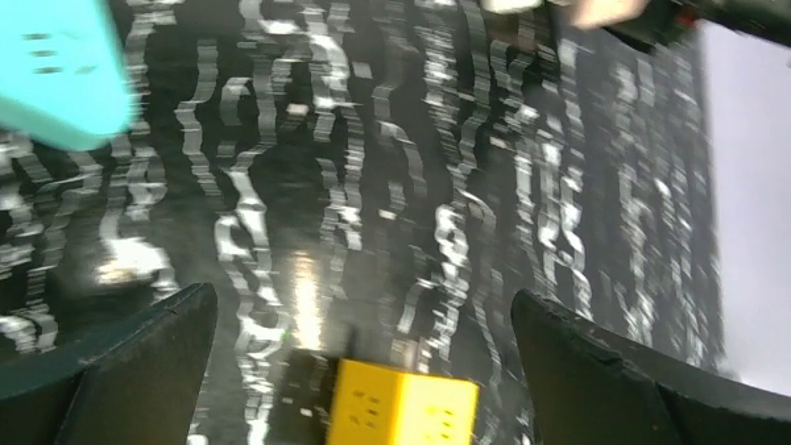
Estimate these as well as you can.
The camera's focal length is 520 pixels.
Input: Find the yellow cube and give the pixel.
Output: 389,420
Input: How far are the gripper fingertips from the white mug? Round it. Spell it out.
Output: Not found
